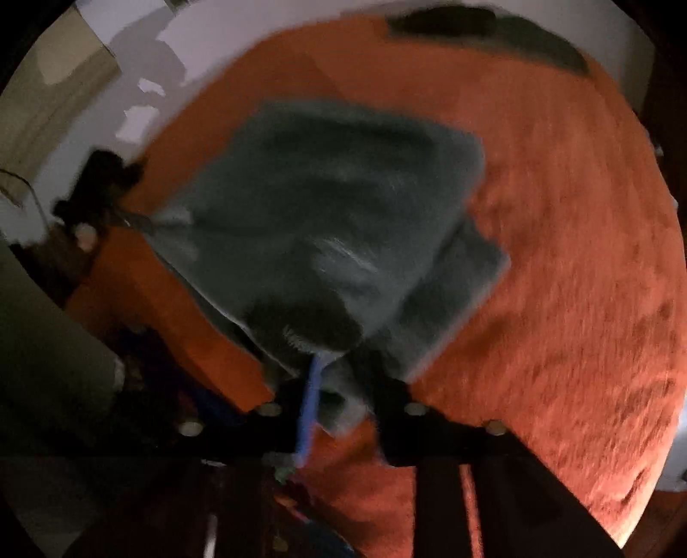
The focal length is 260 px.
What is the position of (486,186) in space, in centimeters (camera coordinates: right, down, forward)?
(15.7, -11.3, 24.4)

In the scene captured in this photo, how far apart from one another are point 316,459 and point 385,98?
0.446m

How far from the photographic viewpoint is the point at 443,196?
0.180 m

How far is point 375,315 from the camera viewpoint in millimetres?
174

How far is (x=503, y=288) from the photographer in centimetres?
21.9

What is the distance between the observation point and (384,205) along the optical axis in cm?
17.9

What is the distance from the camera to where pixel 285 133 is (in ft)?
0.696

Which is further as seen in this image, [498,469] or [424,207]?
[424,207]

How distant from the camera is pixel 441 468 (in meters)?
0.051

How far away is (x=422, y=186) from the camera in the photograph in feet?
0.593

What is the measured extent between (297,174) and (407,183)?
0.295 feet

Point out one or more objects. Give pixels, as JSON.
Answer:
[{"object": "cover", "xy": [558, 257]}, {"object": "cloth", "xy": [326, 214]}]

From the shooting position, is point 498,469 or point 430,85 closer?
point 498,469

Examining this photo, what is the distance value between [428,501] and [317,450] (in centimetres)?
25.2

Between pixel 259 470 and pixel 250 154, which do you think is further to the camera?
pixel 250 154

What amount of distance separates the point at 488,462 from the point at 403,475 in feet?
0.735

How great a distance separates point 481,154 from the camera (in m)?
0.172

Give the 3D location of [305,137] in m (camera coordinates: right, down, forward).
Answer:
(-0.035, -0.138, 0.210)
